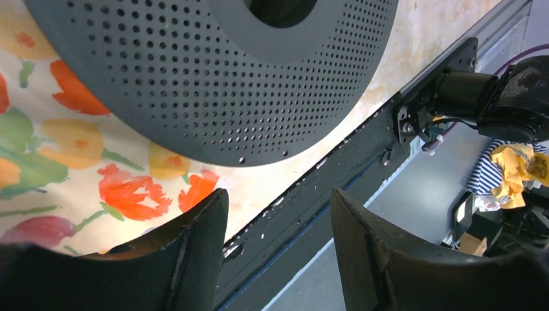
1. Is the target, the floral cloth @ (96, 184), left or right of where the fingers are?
left
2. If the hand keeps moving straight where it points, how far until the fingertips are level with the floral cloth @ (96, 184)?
~0.8 cm
